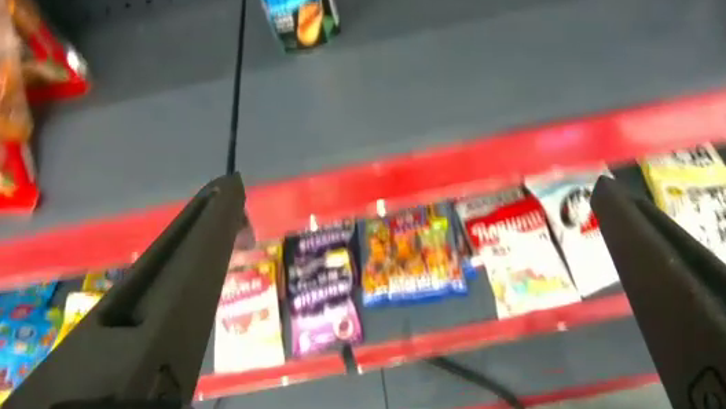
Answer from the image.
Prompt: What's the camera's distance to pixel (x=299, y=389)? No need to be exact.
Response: ~104 cm.

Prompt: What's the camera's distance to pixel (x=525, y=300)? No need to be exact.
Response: ~66 cm.

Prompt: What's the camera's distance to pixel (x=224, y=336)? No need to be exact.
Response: ~73 cm.

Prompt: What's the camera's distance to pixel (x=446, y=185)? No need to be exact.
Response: ~34 cm.

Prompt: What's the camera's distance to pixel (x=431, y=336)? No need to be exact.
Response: ~68 cm.

